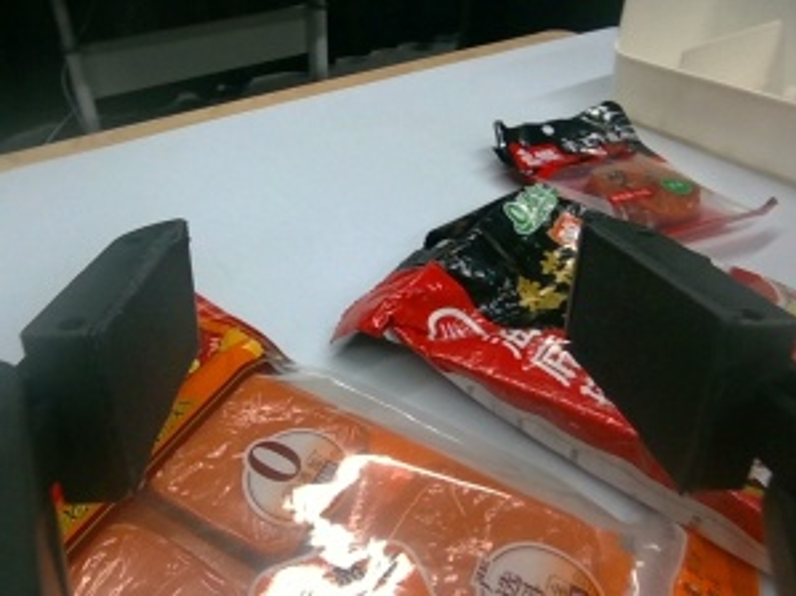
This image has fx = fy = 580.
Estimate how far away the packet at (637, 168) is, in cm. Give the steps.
Real span ~ 15.3 cm
Opposite edges: (524, 124), (755, 215)
Apparent span = sqrt((755 - 524)**2 + (215 - 124)**2) = 248 px
Distance from the camera = focal length * real span / apparent span = 580 * 15.3 / 248 = 35.8 cm
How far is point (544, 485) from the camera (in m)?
0.202
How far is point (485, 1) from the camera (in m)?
1.518
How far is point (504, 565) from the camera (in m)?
0.162
